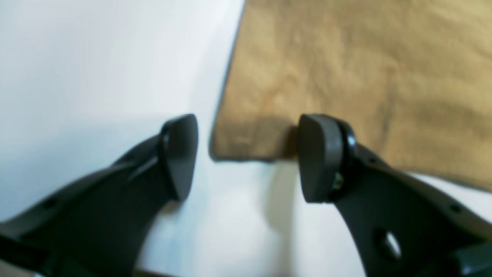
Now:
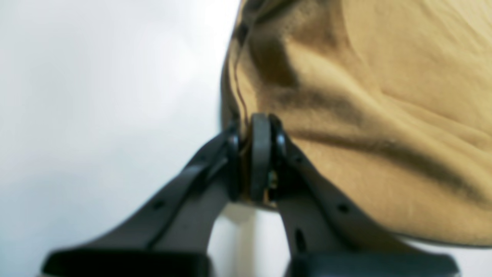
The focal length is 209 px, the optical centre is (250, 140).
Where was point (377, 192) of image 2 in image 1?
[421, 92]
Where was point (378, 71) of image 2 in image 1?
out of view
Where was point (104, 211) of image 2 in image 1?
[141, 59]
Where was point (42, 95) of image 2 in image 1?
out of view
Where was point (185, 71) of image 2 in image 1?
out of view
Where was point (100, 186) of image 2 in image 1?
[139, 33]
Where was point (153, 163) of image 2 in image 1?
[191, 17]
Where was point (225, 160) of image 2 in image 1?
on the gripper
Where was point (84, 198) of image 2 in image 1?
[124, 43]
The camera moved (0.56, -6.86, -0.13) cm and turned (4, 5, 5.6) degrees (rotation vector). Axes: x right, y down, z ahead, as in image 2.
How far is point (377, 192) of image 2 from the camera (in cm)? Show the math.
In image 1: (421, 92)
Lens distortion: small
With the camera's turn undone = (421, 92) rotated by (-4, -5, -5.6) degrees = (386, 95)
Disparity in y = 95 - 192 = -97 px
Pixels from centre = 95 - 140 = -45 px
Depth = (focal length × move down - pixels from centre × move ahead) / disparity = (209 × (-6.86) - (-45) × (-0.13)) / (-97) = (-1433.74 - 5.85) / (-97) = -1439.59 / (-97) = 14.8 cm
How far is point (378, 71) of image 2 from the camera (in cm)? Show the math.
In image 1: out of view, so can't triangulate
Estimated depth ≈ 16.0 cm
